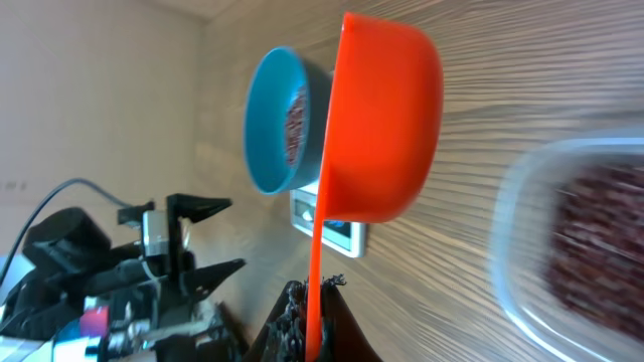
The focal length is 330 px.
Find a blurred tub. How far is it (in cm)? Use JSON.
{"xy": [574, 241], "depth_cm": 18.6}
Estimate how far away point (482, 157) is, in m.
0.27
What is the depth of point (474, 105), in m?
0.28
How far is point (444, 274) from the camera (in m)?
0.30
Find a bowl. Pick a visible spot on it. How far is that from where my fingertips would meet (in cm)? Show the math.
Where the fingertips would meet: pixel (318, 299), depth: about 9.5 cm
Bowl: pixel (274, 121), depth: about 45.2 cm
Ahead = object depth - fingertip depth = 45.2 - 9.5 = 35.7 cm
Right of the fingertips: about -6.2 cm
Down from the fingertips: about -11.6 cm
Total distance = sqrt(ahead^2 + right^2 + down^2) = sqrt(35.7^2 + (-6.2)^2 + (-11.6)^2) = 38.0 cm
